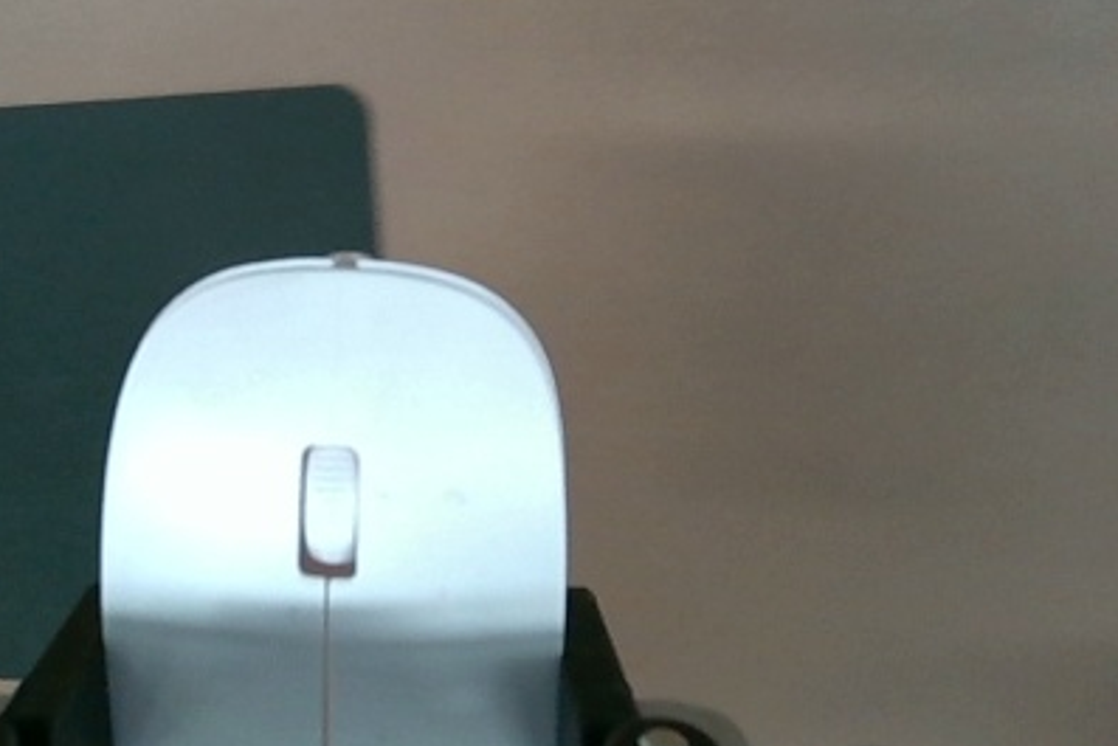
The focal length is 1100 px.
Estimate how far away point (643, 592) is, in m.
0.373
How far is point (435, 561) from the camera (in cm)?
12.8
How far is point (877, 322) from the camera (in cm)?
34.2
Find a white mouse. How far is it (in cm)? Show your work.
Pixel: (336, 477)
Opposite edges: (102, 591), (564, 591)
Size in the image = 564 − 102 = 462 px
Physical size ≈ 5.6 cm
Depth = focal length × physical size ÷ size in the image = 1100 × 5.6 ÷ 462 = 13.3 cm
